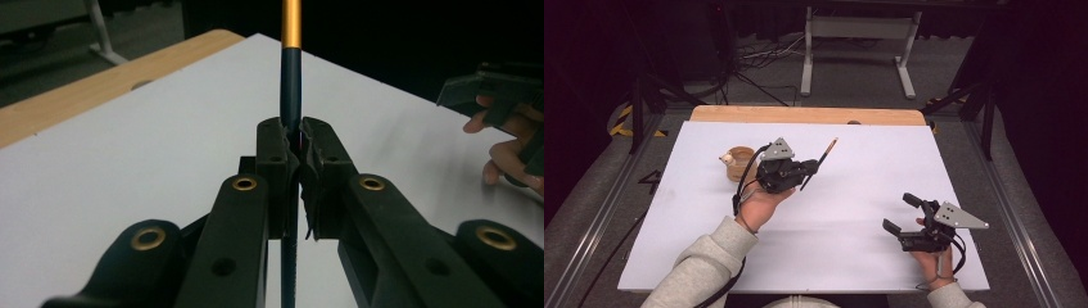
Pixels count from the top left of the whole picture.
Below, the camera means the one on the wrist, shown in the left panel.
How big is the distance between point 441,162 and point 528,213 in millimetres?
96

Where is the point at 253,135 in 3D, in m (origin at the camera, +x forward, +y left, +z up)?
(0.335, 0.022, 0.023)

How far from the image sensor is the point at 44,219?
0.749ft

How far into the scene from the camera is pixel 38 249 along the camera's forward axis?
210mm

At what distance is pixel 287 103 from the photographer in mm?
97

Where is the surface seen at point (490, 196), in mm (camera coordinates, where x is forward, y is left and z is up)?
(309, -245, -48)

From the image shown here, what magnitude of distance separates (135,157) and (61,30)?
219.5 centimetres

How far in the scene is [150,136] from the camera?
0.312 m

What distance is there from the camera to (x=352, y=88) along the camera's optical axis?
1.465 feet

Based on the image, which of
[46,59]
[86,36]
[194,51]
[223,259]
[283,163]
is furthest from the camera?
[86,36]

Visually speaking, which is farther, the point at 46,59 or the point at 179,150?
the point at 46,59

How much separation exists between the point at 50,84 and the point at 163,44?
71.3cm

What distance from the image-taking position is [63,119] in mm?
339

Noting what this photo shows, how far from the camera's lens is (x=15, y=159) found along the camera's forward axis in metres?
0.266

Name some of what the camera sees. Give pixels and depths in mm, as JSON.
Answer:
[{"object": "brush", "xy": [291, 84], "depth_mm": 97}]

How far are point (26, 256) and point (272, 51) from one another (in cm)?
43.4

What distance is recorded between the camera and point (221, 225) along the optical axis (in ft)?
0.197

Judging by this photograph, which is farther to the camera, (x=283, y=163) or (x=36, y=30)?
(x=36, y=30)
